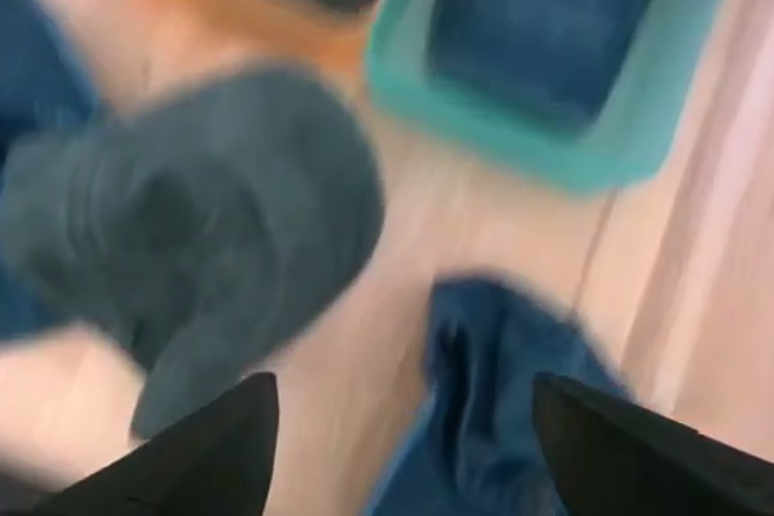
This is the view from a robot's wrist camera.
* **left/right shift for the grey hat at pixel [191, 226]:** 9 centimeters to the left
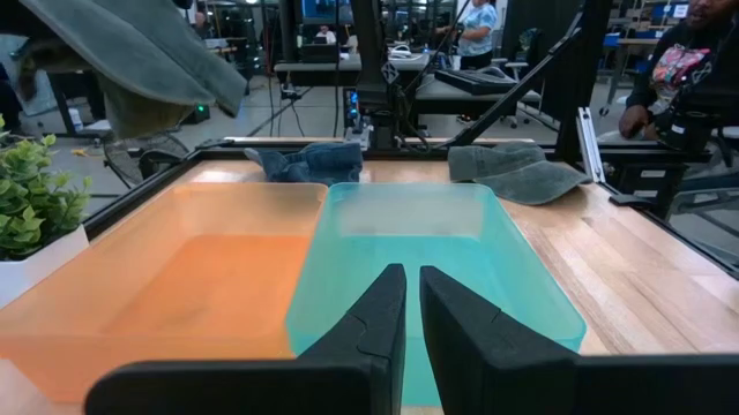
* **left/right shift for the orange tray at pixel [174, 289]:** 21 centimeters to the left
